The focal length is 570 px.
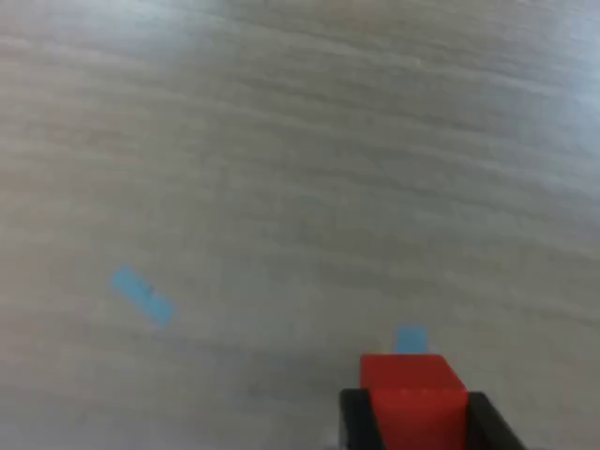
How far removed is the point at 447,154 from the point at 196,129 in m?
0.08

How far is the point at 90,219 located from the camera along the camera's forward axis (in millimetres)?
188

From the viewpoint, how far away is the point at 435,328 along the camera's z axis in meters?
0.20

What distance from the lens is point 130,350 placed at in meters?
0.20

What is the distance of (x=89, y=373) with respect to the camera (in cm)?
20.0

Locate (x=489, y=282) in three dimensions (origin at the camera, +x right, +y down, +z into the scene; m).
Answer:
(0.065, 0.019, 0.195)

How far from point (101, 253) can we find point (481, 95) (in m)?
0.13

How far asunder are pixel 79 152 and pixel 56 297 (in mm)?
50

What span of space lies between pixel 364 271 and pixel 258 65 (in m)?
0.07

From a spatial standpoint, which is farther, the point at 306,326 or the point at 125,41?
the point at 306,326

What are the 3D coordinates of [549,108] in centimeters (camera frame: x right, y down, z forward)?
(7.9, -3.7, 18.2)

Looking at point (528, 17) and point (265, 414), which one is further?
point (265, 414)

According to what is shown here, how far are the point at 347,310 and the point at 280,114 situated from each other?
70 mm

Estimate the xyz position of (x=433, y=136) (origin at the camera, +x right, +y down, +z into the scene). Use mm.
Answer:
(43, -29, 184)

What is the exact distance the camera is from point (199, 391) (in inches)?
7.96

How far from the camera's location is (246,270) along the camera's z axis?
193 millimetres

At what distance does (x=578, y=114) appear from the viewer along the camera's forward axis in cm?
18.3

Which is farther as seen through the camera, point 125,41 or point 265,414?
point 265,414

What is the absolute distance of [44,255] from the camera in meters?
0.19

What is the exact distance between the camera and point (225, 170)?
7.27 inches

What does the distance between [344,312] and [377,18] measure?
0.10 meters
